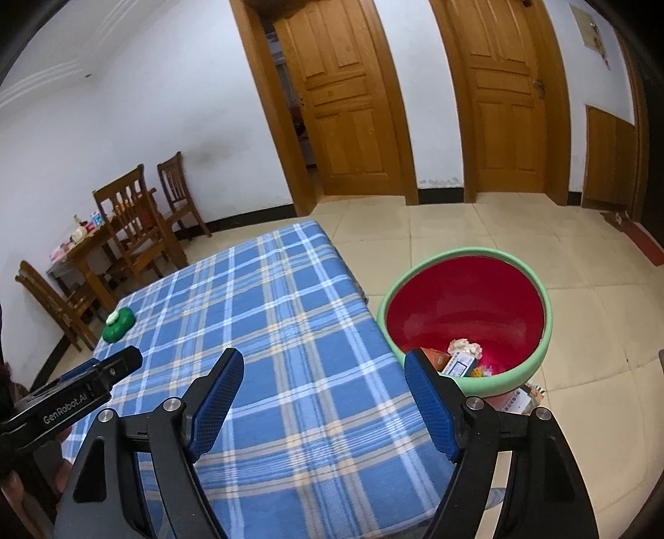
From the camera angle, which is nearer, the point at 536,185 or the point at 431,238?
the point at 431,238

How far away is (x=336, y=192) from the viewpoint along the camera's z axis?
2.228 meters

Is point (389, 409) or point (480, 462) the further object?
point (389, 409)

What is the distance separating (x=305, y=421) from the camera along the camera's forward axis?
20.5 cm

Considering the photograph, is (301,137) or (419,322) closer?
(419,322)

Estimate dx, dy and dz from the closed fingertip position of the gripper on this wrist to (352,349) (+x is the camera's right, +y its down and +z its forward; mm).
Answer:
(26, 31, 128)

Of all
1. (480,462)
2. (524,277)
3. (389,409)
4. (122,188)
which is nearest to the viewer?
(480,462)

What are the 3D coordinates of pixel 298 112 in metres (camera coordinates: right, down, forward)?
(-0.258, -1.585, 1.990)

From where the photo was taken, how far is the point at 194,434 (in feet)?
0.203

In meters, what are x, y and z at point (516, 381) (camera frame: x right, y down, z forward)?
(0.194, 0.100, 0.195)

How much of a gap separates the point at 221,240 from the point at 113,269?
1043mm

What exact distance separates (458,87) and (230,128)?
1704 mm

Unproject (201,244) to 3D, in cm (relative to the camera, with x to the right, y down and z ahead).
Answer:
(-119.5, -37.1, 224.4)

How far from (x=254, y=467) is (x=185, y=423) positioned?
162mm

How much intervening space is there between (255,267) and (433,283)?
0.310 meters

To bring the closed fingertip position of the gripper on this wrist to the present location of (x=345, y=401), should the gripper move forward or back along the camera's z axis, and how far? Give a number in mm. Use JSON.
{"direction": "forward", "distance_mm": 82}

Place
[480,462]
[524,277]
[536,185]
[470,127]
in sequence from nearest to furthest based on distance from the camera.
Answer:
[480,462] → [524,277] → [470,127] → [536,185]

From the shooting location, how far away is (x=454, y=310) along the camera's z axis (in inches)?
17.09

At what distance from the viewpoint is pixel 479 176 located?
164.5 centimetres

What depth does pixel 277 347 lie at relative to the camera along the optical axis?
285mm

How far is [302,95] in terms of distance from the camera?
1740 mm

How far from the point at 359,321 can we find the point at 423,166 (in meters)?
1.674

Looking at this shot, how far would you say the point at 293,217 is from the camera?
6.917 ft

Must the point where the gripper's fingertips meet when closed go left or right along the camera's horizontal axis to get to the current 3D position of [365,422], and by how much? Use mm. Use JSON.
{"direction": "right", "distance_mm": 31}

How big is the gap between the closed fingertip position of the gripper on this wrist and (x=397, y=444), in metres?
0.111

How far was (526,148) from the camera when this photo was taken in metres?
1.355

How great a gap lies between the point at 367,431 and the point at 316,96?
2.246 metres
